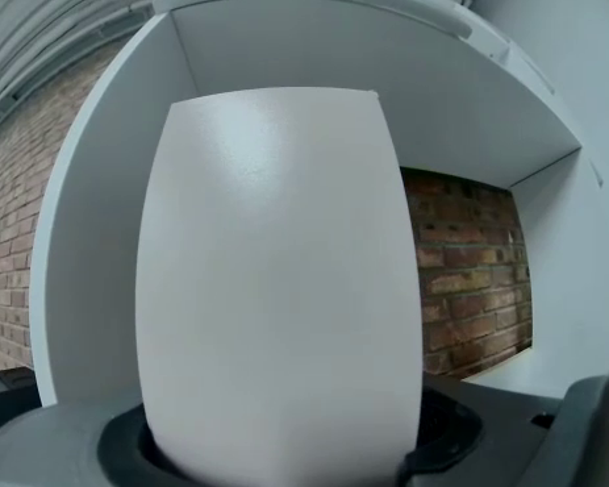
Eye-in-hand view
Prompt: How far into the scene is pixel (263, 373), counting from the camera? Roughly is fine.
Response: 0.05 meters

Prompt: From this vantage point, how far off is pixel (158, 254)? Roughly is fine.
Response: 0.06 meters

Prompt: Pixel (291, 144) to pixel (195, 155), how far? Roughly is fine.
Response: 0.04 meters

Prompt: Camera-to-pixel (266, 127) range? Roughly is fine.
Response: 0.08 meters

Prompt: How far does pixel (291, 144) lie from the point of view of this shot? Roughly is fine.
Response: 0.07 meters

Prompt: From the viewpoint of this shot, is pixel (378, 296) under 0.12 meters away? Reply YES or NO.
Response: YES

